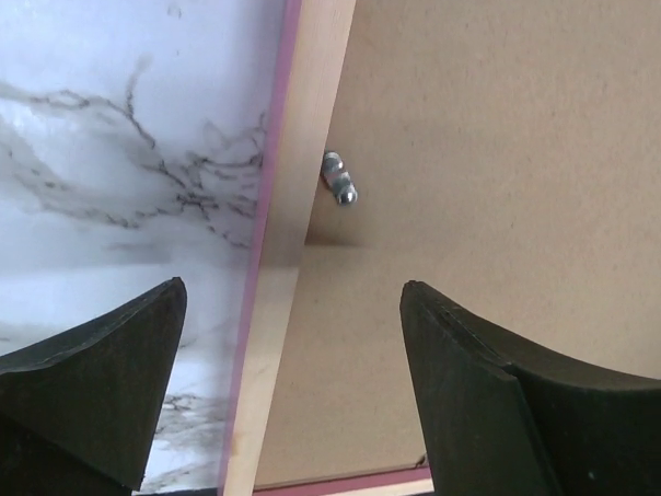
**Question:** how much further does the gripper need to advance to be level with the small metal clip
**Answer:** about 3.4 cm

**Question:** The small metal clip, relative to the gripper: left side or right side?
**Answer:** right

